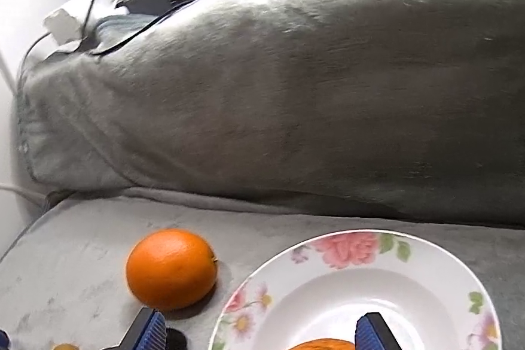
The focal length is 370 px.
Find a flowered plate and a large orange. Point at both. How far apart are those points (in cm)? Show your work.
Flowered plate: pixel (313, 292), depth ~ 25.9 cm
Large orange: pixel (170, 270), depth ~ 27.0 cm
Offset across the image ~ 10.6 cm
Depth offset = 27.0 - 25.9 = 1.1 cm
Distance = sqrt(offset across the image**2 + depth offset**2) = sqrt(10.6**2 + 1.1**2) = 10.7 cm
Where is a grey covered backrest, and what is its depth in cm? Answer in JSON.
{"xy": [452, 97], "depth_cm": 22.0}
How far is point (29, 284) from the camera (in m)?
0.391
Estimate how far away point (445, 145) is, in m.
0.247
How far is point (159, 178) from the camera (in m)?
0.435
